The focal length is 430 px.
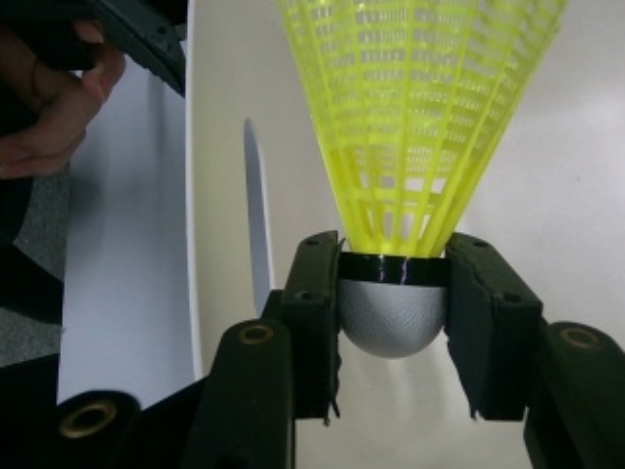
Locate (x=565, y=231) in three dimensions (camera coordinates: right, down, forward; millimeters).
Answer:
(141, -2, 225)

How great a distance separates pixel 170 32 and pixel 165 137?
0.181 m

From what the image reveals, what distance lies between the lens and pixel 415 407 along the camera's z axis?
0.711 ft

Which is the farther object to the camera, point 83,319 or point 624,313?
point 83,319

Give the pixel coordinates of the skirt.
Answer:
(415,96)

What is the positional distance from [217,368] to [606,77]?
27.3 cm

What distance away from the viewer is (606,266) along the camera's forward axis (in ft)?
0.704

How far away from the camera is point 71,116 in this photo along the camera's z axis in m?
0.209

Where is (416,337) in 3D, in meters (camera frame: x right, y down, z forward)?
(0.022, 0.021, 0.087)

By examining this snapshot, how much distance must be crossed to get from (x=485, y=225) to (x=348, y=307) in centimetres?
17.4

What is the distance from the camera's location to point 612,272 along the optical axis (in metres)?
0.213

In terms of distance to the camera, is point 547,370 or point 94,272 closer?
point 547,370

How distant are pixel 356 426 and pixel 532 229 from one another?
145 mm

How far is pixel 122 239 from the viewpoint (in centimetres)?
28.5

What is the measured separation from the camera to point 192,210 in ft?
0.348

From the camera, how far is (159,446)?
6.2cm

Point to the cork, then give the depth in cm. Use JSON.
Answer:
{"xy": [391, 317], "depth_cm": 8.6}

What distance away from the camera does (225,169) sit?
5.20 inches

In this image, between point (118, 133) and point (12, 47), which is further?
point (118, 133)
